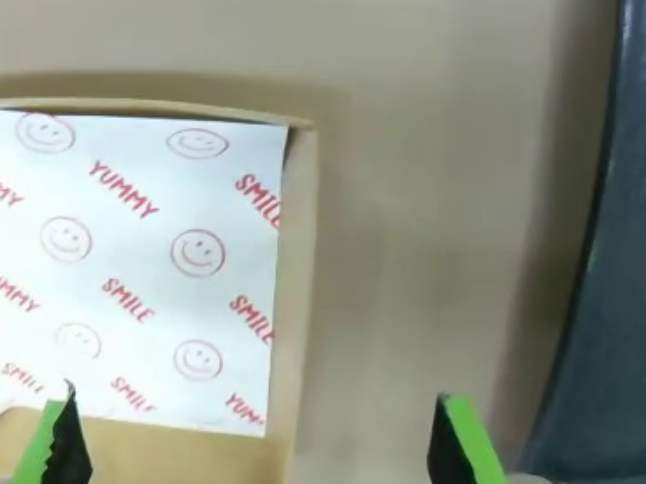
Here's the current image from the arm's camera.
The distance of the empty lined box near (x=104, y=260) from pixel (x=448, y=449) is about 134 millimetres.
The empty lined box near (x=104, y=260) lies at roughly 204 millimetres from the camera.
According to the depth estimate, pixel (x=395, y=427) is 237 millimetres from the camera.
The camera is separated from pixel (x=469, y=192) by 198 millimetres.
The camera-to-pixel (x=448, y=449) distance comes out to 121 millimetres.
